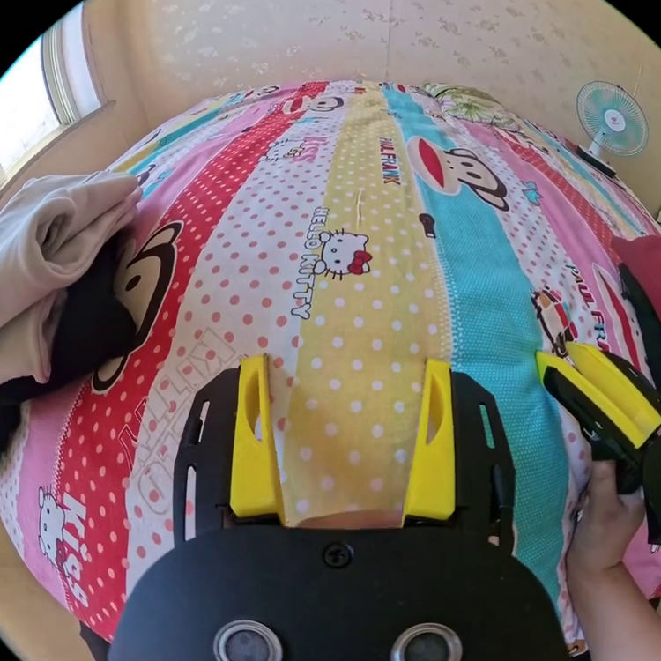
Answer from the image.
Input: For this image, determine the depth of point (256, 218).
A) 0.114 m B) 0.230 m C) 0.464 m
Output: B
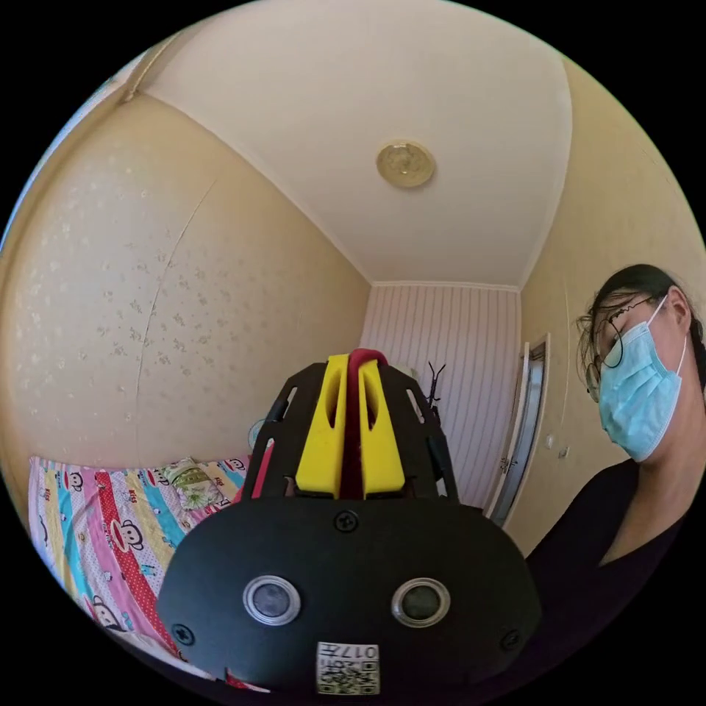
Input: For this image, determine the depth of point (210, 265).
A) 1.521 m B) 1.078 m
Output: B
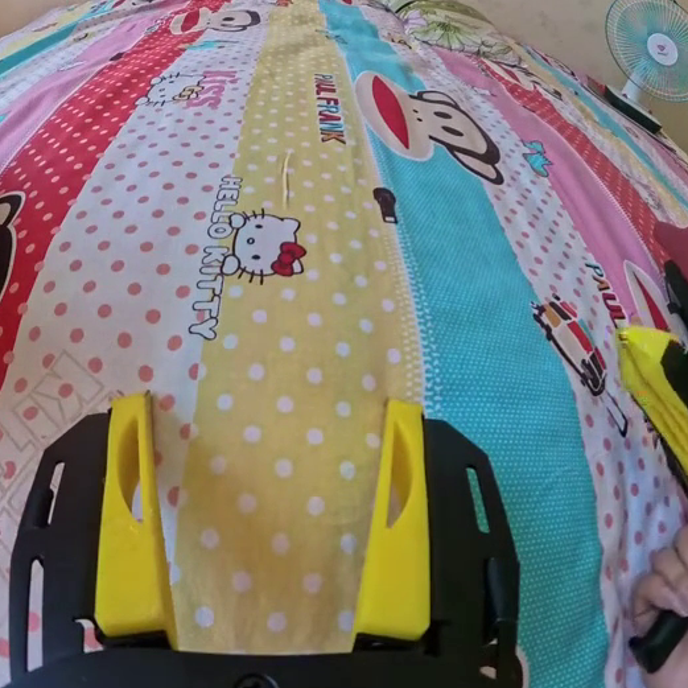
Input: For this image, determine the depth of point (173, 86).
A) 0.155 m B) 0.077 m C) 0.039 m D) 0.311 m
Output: D
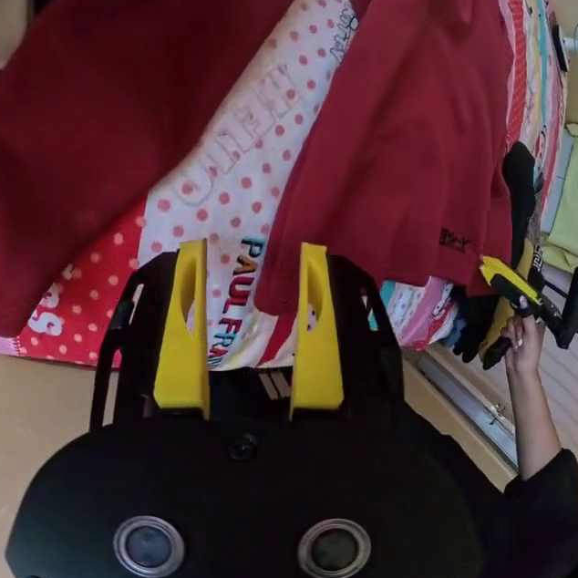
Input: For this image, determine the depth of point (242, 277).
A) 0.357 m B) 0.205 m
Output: B
